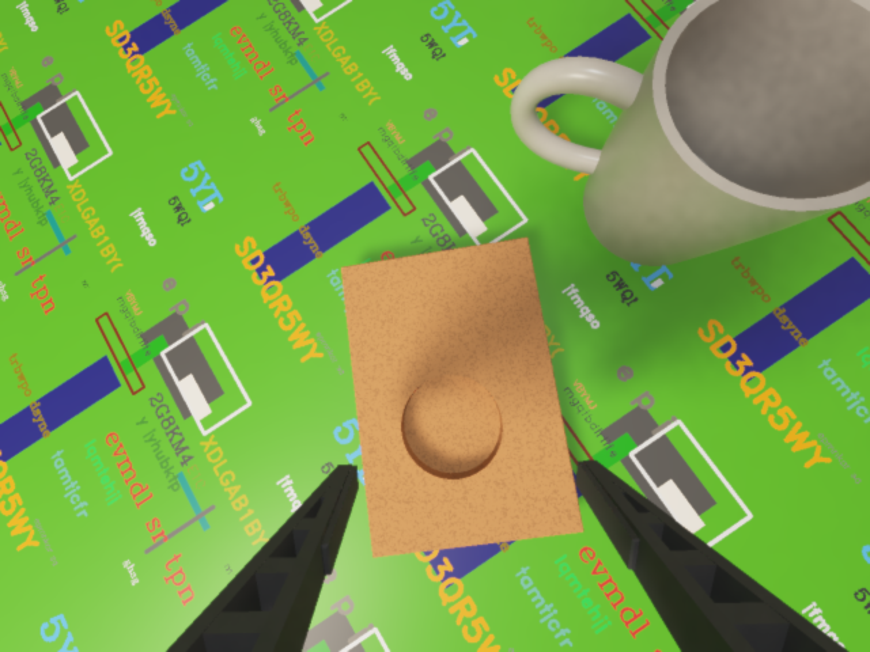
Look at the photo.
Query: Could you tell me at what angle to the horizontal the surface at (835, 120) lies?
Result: 87 deg
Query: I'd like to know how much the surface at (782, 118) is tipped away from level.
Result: 85 deg
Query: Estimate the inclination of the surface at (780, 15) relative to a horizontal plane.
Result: 88 deg
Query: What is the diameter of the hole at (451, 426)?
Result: 4 cm
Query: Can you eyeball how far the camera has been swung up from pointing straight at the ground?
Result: 8 deg
